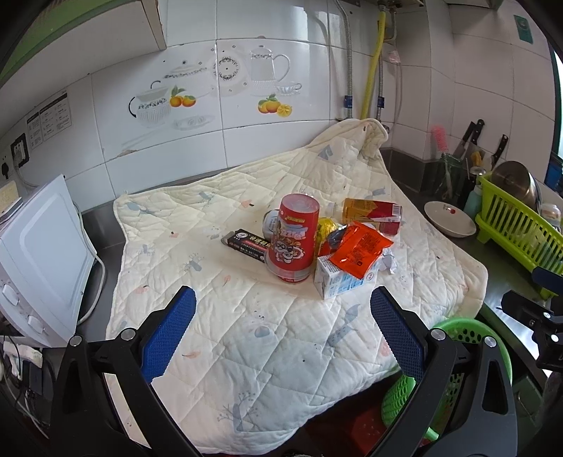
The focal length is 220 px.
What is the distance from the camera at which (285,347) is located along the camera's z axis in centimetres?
27.4

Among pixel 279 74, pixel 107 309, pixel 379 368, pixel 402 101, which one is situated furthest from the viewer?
pixel 402 101

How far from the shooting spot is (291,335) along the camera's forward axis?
11.43 inches

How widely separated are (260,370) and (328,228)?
248 millimetres

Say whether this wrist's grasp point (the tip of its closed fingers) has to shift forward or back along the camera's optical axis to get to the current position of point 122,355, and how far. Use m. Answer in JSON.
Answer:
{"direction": "back", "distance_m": 0.080}

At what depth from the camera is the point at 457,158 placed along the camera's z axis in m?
0.57

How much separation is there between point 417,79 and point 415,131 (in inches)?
8.04

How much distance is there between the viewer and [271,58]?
0.44 metres

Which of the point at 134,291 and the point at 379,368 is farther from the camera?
the point at 134,291

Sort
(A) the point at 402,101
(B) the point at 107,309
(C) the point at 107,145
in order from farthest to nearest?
1. (A) the point at 402,101
2. (C) the point at 107,145
3. (B) the point at 107,309

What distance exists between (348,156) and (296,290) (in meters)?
0.37

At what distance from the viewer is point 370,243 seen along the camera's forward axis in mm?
334

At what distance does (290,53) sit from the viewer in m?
0.45

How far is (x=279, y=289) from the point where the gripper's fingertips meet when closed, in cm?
24.5

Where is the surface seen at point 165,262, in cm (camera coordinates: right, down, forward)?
(-25.7, 7.6, 41.8)

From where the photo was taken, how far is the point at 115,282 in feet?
1.23

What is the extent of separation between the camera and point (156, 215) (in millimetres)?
496

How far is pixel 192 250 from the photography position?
451 mm

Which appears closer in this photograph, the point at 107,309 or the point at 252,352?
the point at 252,352

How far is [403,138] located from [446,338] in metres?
0.85

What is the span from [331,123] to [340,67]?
0.19m

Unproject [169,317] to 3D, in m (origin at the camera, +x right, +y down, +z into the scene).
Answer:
(-0.051, 0.040, 0.081)

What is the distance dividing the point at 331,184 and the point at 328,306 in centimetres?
33.2

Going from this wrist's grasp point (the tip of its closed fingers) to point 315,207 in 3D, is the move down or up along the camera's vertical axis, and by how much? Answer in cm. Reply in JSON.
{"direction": "up", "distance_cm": 6.3}

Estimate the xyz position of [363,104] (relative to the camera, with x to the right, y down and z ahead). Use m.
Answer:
(0.263, -0.404, 0.601)

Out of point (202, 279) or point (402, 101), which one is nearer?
point (202, 279)

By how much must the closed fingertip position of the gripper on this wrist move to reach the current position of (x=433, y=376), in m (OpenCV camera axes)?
(0.048, 0.013, -0.087)
